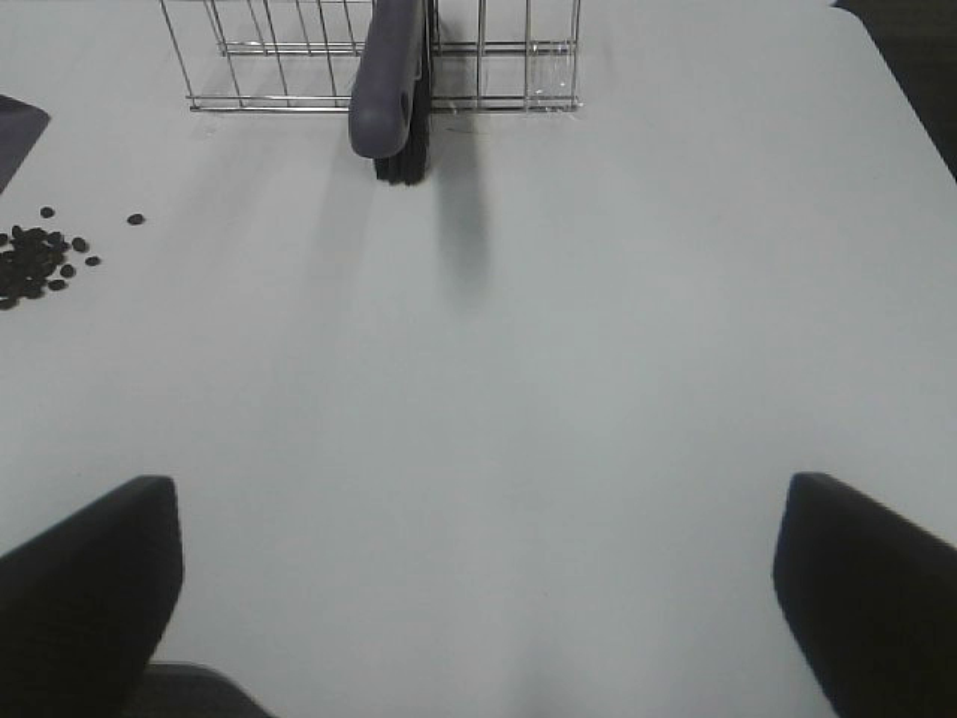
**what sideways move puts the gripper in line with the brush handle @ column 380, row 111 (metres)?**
left 0.041

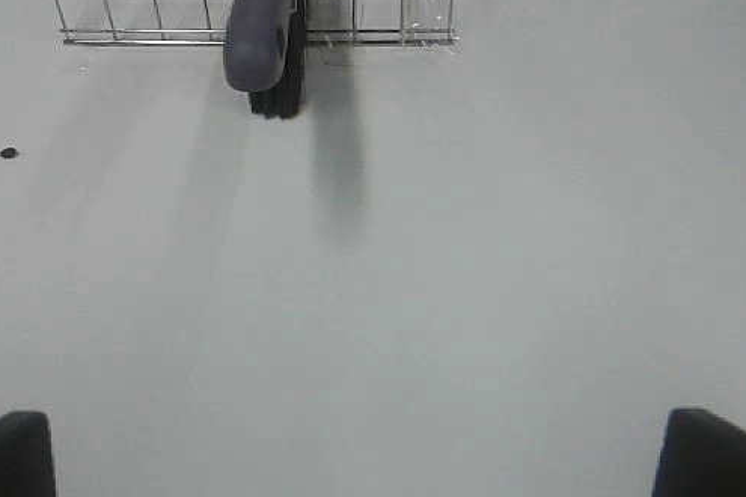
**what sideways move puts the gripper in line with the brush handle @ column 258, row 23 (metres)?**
left 0.040

